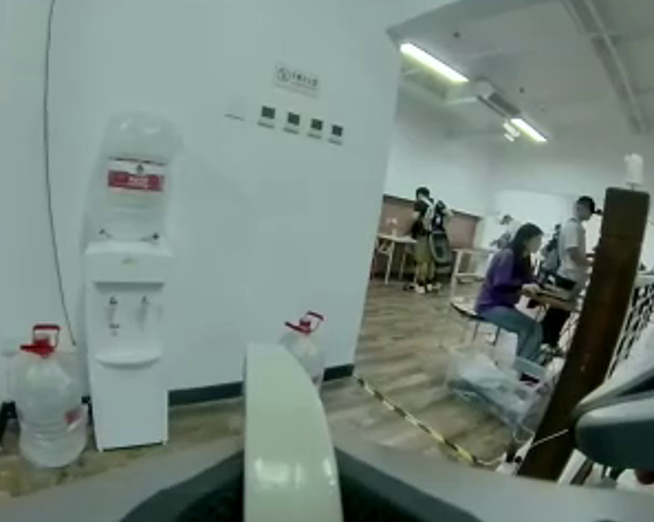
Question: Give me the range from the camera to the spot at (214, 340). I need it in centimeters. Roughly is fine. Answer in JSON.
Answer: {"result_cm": 151}

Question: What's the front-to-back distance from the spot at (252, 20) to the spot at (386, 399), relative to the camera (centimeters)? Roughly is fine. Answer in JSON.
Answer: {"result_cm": 60}

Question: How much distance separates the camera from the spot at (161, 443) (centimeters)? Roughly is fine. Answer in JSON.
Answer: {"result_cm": 117}

